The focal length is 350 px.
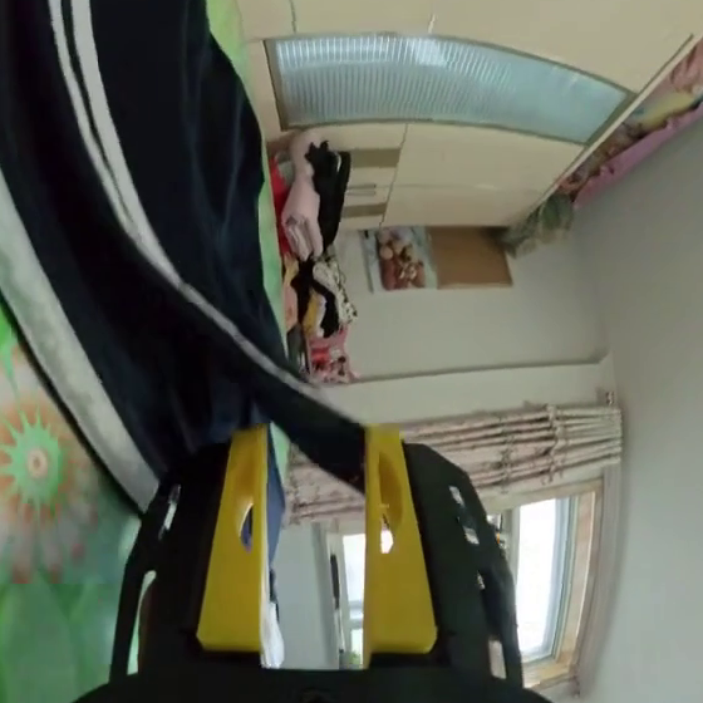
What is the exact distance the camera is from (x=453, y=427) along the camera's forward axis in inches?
94.41

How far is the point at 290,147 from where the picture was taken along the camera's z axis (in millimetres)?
1547

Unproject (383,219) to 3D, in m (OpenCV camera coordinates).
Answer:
(0.247, -0.972, 2.541)

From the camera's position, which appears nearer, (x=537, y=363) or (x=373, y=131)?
(x=373, y=131)

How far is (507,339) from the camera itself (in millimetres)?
2853

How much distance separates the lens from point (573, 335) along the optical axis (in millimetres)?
2919

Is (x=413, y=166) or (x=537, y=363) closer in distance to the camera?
(x=413, y=166)

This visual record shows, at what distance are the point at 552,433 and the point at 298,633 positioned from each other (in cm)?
252.1

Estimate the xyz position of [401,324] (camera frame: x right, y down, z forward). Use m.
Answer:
(0.393, -0.218, 2.815)

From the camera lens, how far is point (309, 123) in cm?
151.1

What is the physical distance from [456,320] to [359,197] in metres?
1.25

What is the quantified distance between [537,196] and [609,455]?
2.09 metres

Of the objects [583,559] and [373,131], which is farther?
[583,559]

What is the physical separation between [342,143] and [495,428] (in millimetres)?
2061

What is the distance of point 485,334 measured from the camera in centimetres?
285.0

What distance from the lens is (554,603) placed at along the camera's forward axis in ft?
8.60

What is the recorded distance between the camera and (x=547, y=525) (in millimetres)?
2752

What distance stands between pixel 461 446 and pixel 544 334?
1348 millimetres

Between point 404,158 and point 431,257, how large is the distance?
1.15 metres

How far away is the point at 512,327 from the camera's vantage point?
2.89m

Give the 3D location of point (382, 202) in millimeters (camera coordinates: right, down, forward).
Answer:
(223, -1006, 2321)
